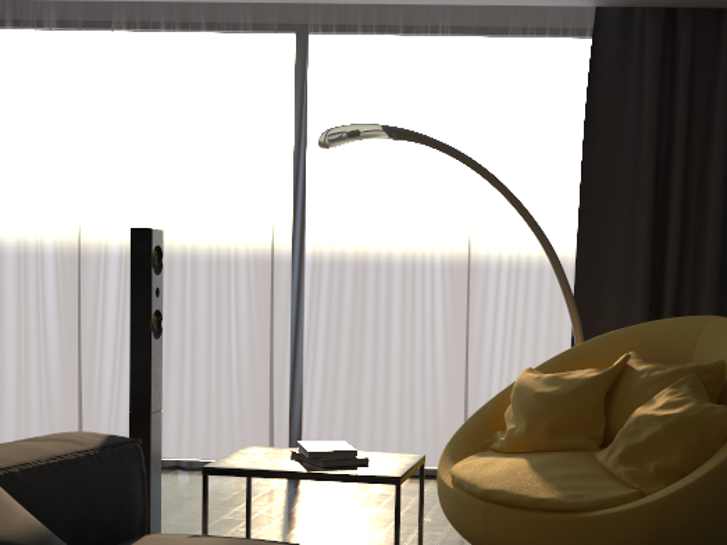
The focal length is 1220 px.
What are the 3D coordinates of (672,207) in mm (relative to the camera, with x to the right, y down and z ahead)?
(1593, -333, 6265)

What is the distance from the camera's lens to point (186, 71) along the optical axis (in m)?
6.98

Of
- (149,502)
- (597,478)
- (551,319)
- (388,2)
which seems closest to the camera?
(149,502)

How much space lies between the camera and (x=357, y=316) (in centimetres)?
684

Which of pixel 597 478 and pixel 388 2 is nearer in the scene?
pixel 597 478

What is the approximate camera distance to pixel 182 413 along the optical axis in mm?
6974

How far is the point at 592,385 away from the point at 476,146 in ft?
7.47

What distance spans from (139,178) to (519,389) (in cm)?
290

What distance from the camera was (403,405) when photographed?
6823 millimetres

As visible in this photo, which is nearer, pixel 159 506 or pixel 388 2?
pixel 159 506

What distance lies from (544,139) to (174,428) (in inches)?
103

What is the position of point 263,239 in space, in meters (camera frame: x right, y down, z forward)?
(-0.55, -0.18, 6.89)

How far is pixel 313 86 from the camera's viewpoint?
6803mm

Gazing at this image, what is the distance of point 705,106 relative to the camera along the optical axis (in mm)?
6317

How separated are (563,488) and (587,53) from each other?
10.3ft

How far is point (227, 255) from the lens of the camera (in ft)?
22.8

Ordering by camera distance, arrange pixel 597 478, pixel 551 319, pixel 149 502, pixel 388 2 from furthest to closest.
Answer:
1. pixel 551 319
2. pixel 388 2
3. pixel 597 478
4. pixel 149 502

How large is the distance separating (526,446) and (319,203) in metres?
2.47

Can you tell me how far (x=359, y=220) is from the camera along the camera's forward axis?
6849 mm

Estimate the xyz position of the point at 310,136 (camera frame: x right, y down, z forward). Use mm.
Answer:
(-284, -738, 6802)

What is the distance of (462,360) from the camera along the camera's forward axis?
6.76 metres

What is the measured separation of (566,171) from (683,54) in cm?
88

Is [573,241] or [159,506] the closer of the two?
[159,506]
